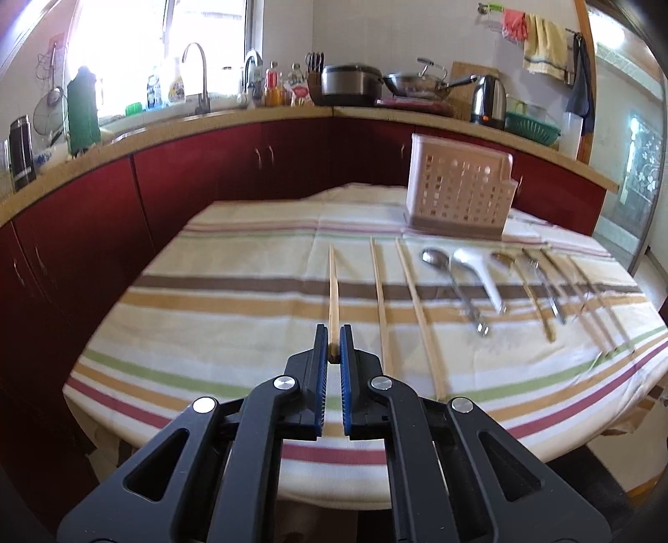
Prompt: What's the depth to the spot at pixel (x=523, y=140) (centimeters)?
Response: approximately 57 centimeters

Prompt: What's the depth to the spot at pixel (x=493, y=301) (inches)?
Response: approximately 10 inches

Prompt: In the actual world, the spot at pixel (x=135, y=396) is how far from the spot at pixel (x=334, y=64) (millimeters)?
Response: approximately 1867 millimeters

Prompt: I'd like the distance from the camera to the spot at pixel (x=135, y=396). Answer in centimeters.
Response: approximately 15 centimeters

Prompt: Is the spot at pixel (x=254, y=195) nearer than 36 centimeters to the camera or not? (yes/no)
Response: no

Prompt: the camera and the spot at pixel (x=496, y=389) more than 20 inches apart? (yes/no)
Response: no

